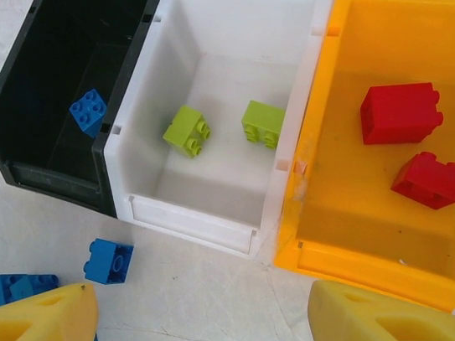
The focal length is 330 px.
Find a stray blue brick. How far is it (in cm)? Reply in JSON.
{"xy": [109, 260], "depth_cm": 25.0}
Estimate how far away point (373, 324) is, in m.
0.065
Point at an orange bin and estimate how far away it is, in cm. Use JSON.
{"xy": [369, 258], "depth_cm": 19.3}
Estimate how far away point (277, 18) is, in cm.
24.1
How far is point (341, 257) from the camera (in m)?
0.197
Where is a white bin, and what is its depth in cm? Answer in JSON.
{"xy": [192, 216], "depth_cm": 22.8}
